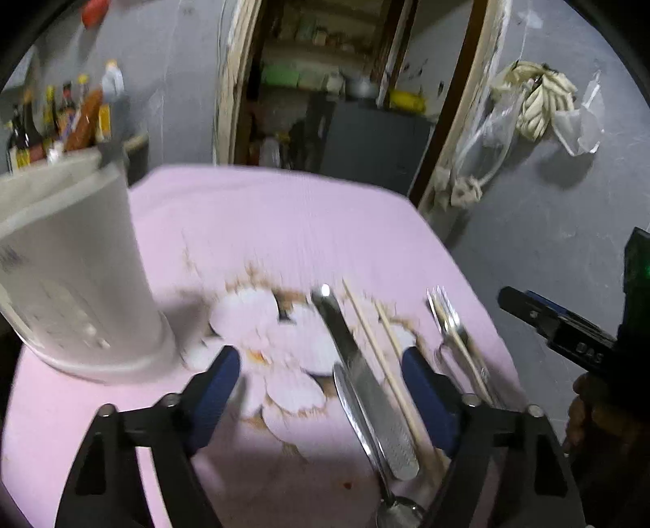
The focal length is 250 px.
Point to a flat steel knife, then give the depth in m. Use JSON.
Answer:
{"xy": [358, 366], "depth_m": 0.168}

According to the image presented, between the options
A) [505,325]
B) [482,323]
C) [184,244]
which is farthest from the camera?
[505,325]

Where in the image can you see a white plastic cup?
(77, 284)

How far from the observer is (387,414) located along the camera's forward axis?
0.143 meters

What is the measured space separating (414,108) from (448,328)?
1.200 meters

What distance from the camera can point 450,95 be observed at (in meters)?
0.598

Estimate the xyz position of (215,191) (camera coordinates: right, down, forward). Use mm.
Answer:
(-135, -117, 284)

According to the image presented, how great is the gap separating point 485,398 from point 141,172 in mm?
884

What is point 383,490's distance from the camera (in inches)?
4.09

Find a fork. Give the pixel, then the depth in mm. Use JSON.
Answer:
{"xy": [447, 321], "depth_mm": 222}

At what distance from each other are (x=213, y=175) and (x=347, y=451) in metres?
0.372

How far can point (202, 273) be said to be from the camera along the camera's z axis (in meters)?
0.194

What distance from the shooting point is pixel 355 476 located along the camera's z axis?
110 mm

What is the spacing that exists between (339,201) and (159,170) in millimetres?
304

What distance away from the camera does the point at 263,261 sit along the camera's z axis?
22.1 cm

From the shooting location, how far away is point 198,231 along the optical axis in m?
0.227

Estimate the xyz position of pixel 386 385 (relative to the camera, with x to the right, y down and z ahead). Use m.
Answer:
(0.046, 0.071, 0.161)

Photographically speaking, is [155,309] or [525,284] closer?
[155,309]

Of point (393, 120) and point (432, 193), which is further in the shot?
point (393, 120)

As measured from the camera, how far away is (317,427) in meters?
0.129

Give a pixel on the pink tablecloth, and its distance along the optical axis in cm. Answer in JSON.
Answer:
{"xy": [264, 228], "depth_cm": 25.7}

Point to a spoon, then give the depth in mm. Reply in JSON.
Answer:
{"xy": [366, 431], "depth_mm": 132}
